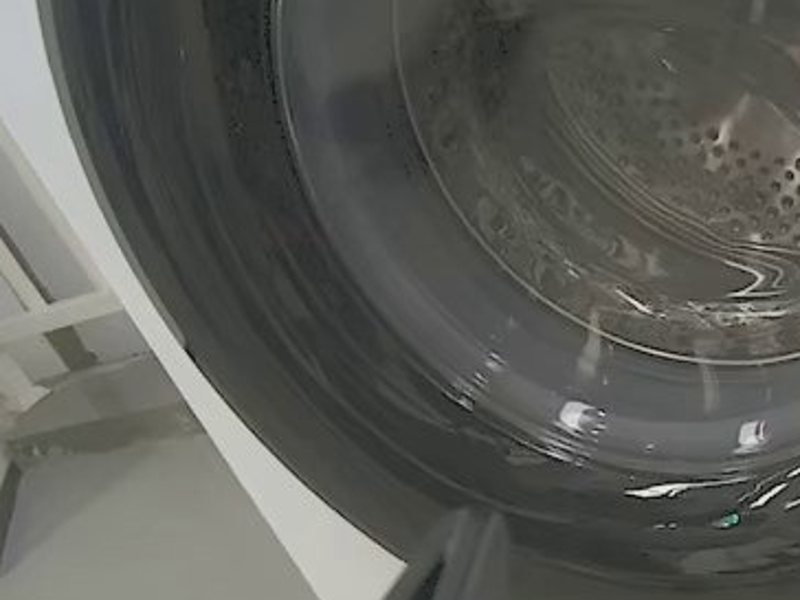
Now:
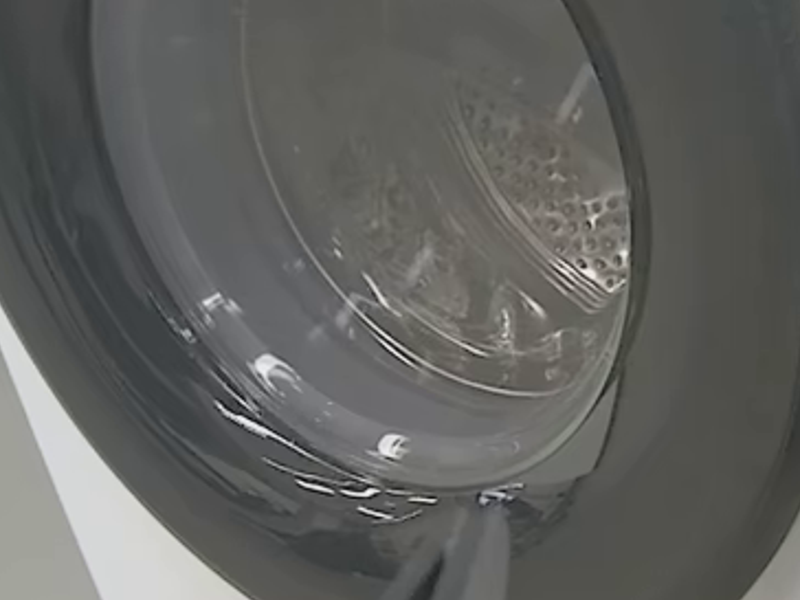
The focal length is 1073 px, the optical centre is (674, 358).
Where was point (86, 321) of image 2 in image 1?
[341, 402]
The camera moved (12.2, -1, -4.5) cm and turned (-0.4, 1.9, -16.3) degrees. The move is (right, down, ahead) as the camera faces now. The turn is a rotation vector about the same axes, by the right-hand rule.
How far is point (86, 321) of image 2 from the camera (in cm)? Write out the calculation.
Match in image 1: (341, 402)
Lens distortion: small
With the camera's turn undone = (341, 402) rotated by (0.4, -1.9, 16.3) degrees = (304, 294)
Disparity in x = 304 − 86 = 218 px
Pixels from centre = 304 − 674 = -370 px
Depth = (focal length × move right − pixels from centre × move ahead) ÷ disparity = (1073 × 12.2 − (-370) × (-4.5)) ÷ 218 = (13090.6 − 1665) ÷ 218 = 11425.6 ÷ 218 = 52.4 cm
